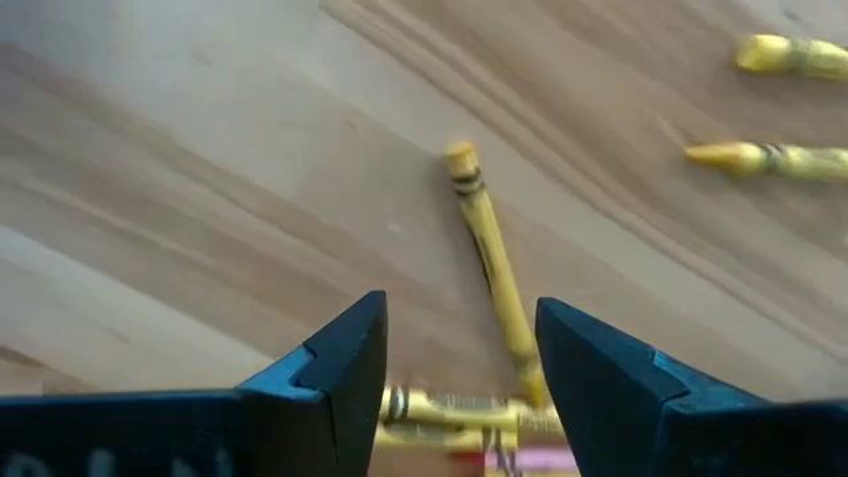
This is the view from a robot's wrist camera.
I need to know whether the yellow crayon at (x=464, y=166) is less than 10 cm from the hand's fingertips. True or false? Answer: True.
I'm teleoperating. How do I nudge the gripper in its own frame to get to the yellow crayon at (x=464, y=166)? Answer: Left 0.1 cm, up 3.2 cm, forward 2.6 cm.
